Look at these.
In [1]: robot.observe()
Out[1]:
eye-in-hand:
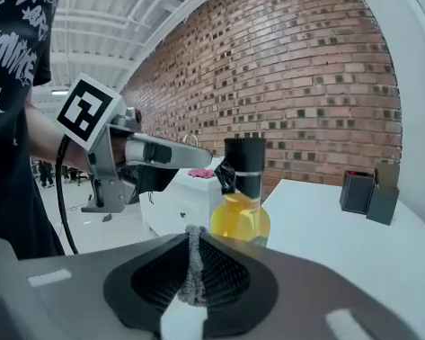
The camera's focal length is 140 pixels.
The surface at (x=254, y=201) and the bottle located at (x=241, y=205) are 11 mm apart.
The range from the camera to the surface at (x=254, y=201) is 110 mm.
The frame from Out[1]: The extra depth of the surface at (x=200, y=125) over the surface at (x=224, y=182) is 1037 mm.
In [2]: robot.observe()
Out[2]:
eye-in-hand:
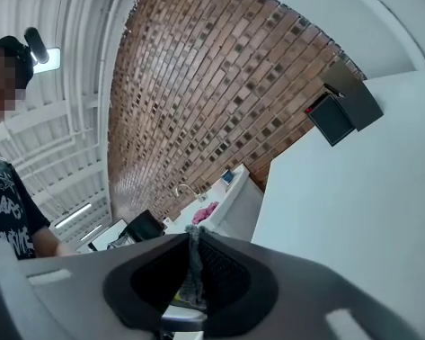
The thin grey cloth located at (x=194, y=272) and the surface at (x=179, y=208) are 1496 mm apart.
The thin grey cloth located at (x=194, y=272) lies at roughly 99 mm from the camera.
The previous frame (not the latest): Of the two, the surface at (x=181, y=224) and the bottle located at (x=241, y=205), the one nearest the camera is the bottle located at (x=241, y=205).
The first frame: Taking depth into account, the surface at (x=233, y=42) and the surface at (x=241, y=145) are 1153 mm apart.
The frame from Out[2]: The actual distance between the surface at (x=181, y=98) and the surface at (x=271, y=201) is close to 843 mm.
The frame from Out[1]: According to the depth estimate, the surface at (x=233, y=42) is 783 mm from the camera.
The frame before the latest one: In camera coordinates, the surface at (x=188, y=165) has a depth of 154 mm.
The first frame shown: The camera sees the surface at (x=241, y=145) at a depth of 98 mm.
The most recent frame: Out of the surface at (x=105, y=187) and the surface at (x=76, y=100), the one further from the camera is the surface at (x=105, y=187).
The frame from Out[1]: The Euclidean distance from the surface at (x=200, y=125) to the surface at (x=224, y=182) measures 1117 mm.
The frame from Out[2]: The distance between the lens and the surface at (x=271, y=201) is 384 mm.
